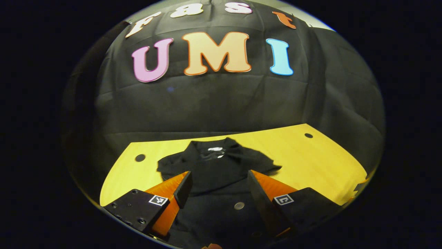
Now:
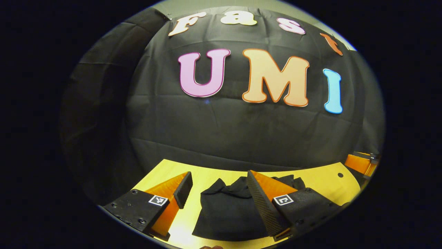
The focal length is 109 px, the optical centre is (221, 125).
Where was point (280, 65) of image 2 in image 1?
[217, 41]
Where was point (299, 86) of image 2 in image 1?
[239, 55]
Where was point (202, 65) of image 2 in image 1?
[151, 55]
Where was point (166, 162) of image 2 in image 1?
[133, 144]
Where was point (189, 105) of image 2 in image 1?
[144, 91]
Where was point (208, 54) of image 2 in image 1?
[155, 45]
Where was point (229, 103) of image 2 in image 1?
[176, 80]
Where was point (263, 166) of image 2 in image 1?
[220, 134]
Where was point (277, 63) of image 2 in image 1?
[214, 40]
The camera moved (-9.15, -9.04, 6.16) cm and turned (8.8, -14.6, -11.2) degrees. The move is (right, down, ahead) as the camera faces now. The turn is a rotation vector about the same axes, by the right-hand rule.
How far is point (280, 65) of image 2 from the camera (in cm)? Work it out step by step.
Match in image 1: (217, 41)
Lens distortion: too large to triangulate
Depth: about 37.5 cm
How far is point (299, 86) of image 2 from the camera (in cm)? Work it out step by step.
Match in image 1: (239, 55)
Lens distortion: too large to triangulate
Depth: about 38.0 cm
